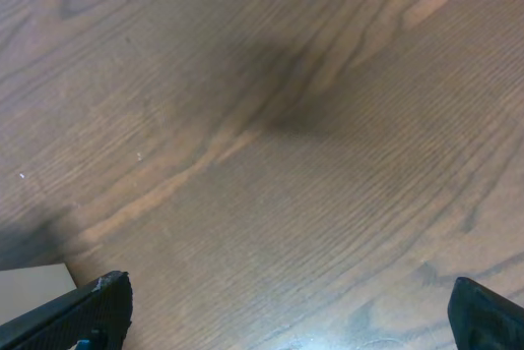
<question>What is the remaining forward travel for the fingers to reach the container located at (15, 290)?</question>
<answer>approximately 12.8 centimetres</answer>
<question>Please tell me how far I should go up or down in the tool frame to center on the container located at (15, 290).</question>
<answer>down: 11.6 centimetres</answer>
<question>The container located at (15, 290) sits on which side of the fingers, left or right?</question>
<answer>left</answer>
